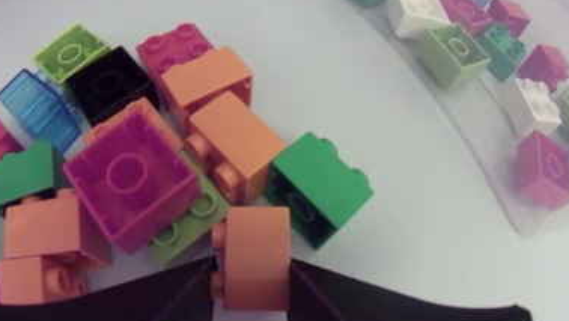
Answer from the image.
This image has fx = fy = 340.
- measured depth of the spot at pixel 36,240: 0.09 metres.
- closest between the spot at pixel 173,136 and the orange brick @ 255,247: The orange brick @ 255,247.
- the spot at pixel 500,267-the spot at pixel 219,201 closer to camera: The spot at pixel 219,201.
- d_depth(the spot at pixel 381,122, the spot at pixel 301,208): 0.04 metres.
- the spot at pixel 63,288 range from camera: 0.09 metres.
